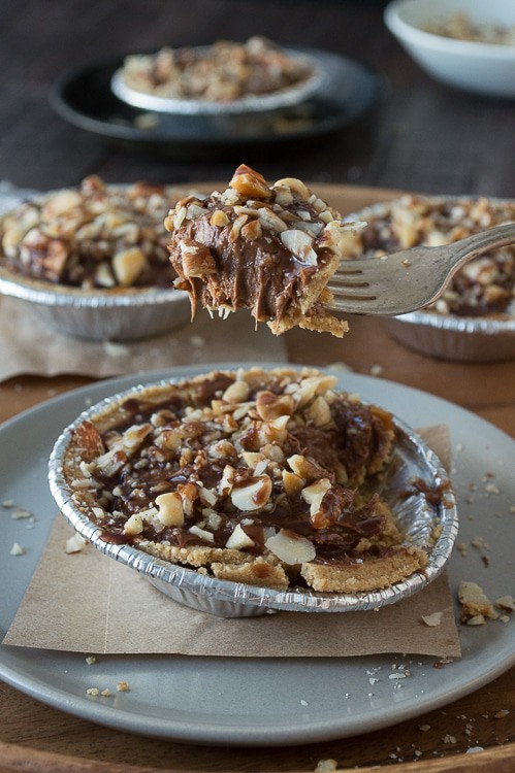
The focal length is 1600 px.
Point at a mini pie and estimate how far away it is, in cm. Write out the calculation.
Pixel: (247, 479)
Endpoints: (70, 445), (423, 550)
Apparent span = sqrt((423 - 70)^2 + (550 - 445)^2) = 368 px
True span ≈ 11.4 cm
Distance = focal length * true span / apparent span = 1600 * 11.4 / 368 = 49.6 cm
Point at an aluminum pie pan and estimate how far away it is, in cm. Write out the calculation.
Pixel: (290, 599)
Endpoints: (73, 528), (454, 537)
Apparent span = sqrt((454 - 73)^2 + (537 - 528)^2) = 381 px
True span ≈ 11.4 cm
Distance = focal length * true span / apparent span = 1600 * 11.4 / 381 = 47.9 cm
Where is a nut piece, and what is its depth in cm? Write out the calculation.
Pixel: (291, 547)
Endpoints: (266, 540), (315, 555)
Apparent span = sqrt((315 - 266)^2 + (555 - 540)^2) = 51 px
True span ≈ 1.5 cm
Distance = focal length * true span / apparent span = 1600 * 1.5 / 51 = 47.1 cm
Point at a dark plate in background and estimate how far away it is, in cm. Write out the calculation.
Pixel: (226, 129)
Endpoints: (62, 116), (378, 98)
Apparent span = sqrt((378 - 62)^2 + (116 - 98)^2) = 317 px
True span ≈ 19.4 cm
Distance = focal length * true span / apparent span = 1600 * 19.4 / 317 = 97.9 cm
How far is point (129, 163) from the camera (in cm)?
96.8
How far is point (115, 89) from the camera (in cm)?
100.1
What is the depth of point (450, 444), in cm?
57.1
